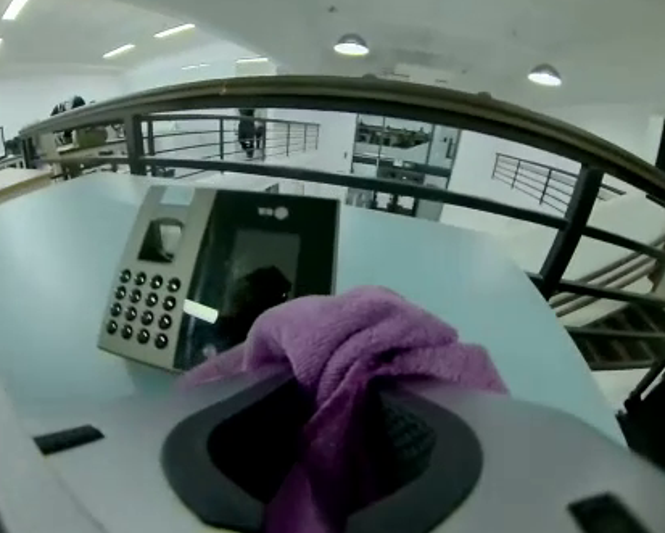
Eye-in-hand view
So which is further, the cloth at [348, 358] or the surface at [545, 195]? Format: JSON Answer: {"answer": "surface at [545, 195]"}
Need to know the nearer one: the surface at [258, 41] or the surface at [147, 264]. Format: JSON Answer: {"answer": "surface at [147, 264]"}
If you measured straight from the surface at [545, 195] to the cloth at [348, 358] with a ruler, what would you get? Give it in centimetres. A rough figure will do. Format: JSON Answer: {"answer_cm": 576}
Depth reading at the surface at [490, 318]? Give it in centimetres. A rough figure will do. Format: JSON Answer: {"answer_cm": 24}
